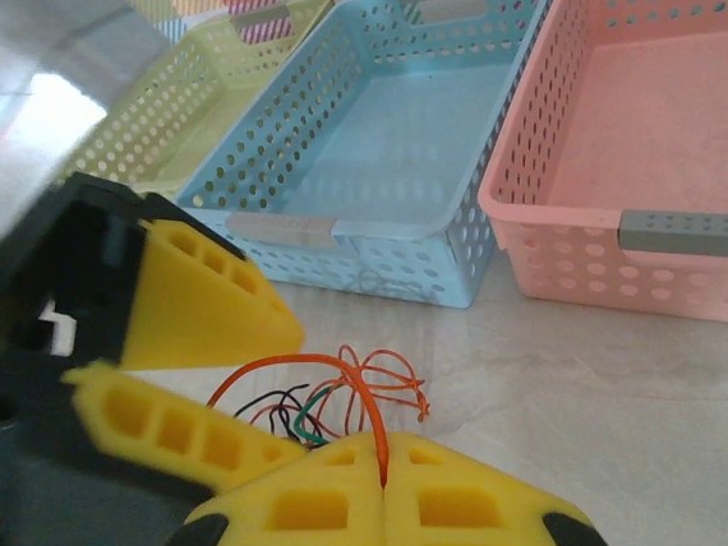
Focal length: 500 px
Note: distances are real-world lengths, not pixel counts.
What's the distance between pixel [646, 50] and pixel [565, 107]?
About 106 millimetres.
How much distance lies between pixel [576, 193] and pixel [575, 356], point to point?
Estimated: 120 millimetres.
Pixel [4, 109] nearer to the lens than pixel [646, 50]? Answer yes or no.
Yes
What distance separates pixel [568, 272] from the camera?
The camera is 254 millimetres from pixel [568, 272].
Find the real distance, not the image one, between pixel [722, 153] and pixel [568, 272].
Roughly 147 millimetres in a straight line.
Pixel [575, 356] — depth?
The depth is 261 millimetres.
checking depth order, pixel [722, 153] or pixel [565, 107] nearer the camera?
Pixel [722, 153] is nearer the lens.
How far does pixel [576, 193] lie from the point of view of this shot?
The depth is 326 millimetres.
